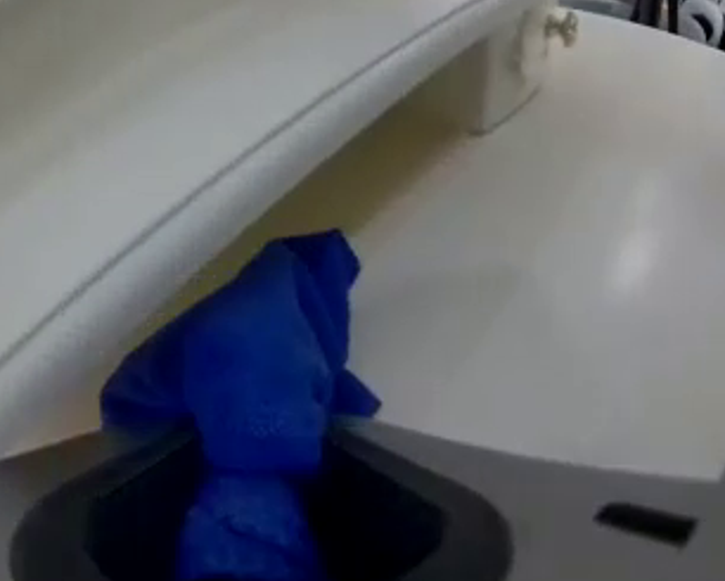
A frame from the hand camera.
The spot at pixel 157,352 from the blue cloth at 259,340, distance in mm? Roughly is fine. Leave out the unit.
31
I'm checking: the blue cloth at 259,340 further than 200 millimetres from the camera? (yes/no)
no
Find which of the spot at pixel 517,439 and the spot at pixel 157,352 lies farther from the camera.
spot at pixel 517,439
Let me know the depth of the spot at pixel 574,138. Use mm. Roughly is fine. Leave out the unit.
200
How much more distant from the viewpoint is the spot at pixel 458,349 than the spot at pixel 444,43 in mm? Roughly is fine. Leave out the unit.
44
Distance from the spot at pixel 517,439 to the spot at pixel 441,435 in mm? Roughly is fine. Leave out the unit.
25
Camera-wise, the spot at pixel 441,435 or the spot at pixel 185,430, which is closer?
spot at pixel 185,430
